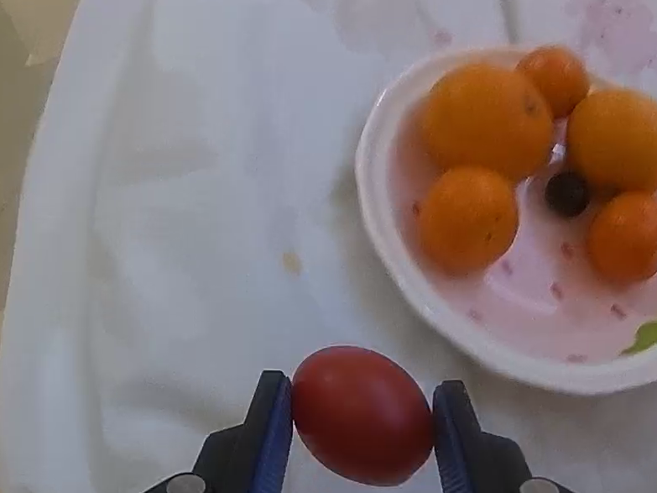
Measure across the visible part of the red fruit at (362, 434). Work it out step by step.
Physical size ≈ 3.3 cm
Opposite edges: (362, 348), (362, 484)
Size in pixels = 484 - 348 = 136 px
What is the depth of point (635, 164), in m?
0.221
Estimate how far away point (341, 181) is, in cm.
23.4
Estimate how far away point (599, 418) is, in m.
0.202
